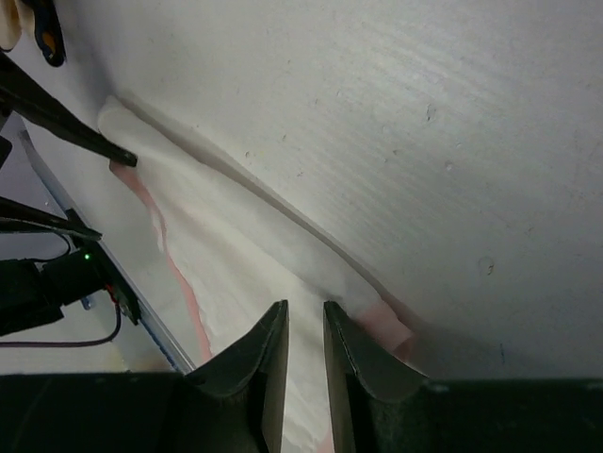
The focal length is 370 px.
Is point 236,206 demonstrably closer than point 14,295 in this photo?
Yes

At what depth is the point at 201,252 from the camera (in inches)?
8.83

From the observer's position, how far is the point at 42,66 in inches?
13.43

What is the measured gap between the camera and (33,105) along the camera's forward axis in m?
0.198

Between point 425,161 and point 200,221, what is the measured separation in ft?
0.472

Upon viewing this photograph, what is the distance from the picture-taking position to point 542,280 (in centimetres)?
8.7

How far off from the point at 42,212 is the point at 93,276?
325 millimetres

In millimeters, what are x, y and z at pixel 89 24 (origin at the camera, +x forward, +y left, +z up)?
(219, 131, 125)

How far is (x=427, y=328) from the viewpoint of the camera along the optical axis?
0.398ft

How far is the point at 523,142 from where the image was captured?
0.257 feet

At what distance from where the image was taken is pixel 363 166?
0.371 feet

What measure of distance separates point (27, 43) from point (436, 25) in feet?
1.356

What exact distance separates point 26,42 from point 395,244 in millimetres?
412

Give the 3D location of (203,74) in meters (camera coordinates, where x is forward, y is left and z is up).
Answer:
(0.155, 0.045, 0.066)

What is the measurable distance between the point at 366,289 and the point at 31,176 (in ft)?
2.511

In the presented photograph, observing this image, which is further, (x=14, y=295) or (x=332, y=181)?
(x=14, y=295)

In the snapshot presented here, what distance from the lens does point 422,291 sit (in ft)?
0.382

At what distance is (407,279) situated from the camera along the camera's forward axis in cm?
11.9

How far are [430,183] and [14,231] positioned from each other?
0.859ft

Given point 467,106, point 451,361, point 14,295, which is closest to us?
point 467,106

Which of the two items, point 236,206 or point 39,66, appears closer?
point 236,206

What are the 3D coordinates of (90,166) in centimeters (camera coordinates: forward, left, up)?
(36.8, 21.9, 6.6)

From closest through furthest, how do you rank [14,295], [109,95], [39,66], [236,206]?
[236,206]
[109,95]
[39,66]
[14,295]
